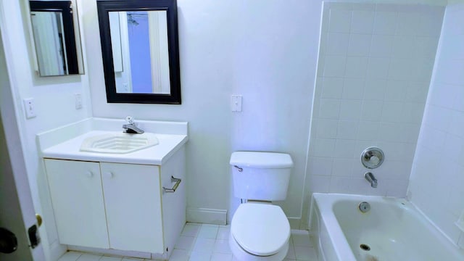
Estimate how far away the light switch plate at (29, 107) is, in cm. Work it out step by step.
Opposite edges: (28, 98), (31, 118)
Actual size ≈ 11.8 cm
Size in pixels = sqrt((31 - 28)^2 + (118 - 98)^2) = 20 px
Focal length ≈ 260 px
Depth = focal length * actual size / size in pixels = 260 * 11.8 / 20 = 153.4 cm
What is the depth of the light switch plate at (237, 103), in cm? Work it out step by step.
Opposite edges: (236, 95), (236, 111)
Actual size ≈ 12.3 cm
Size in pixels = 111 - 95 = 16 px
Depth = focal length * actual size / size in pixels = 260 * 12.3 / 16 = 199.9 cm
